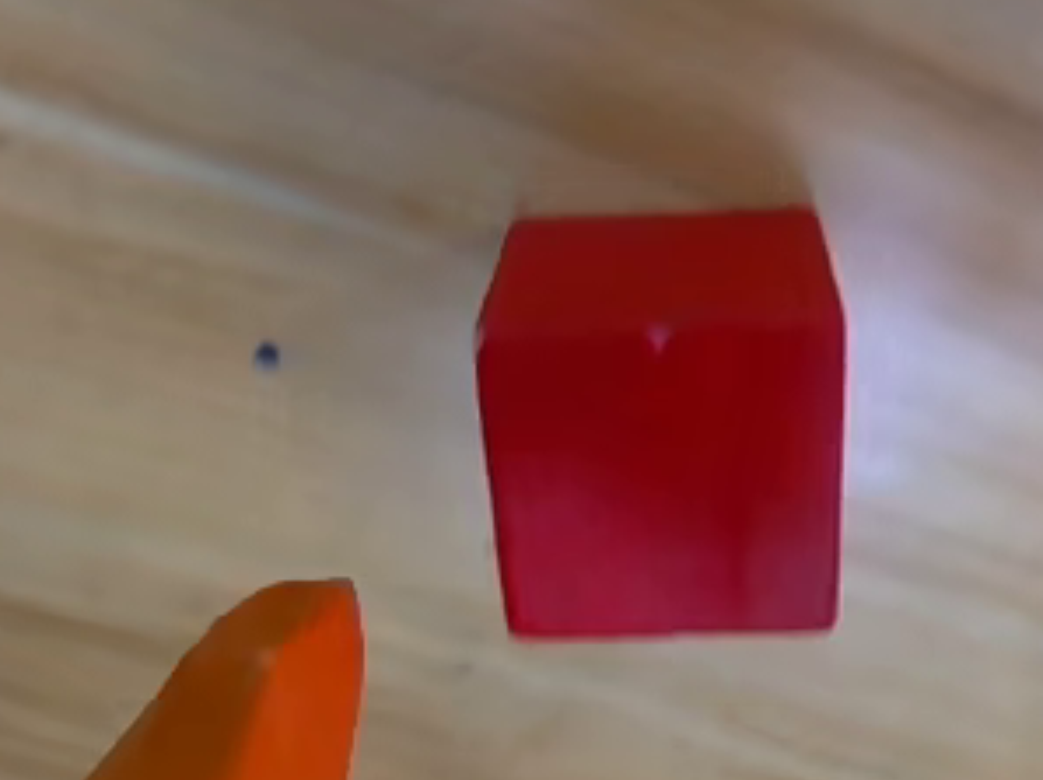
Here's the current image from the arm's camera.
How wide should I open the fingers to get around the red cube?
Around 39 mm.
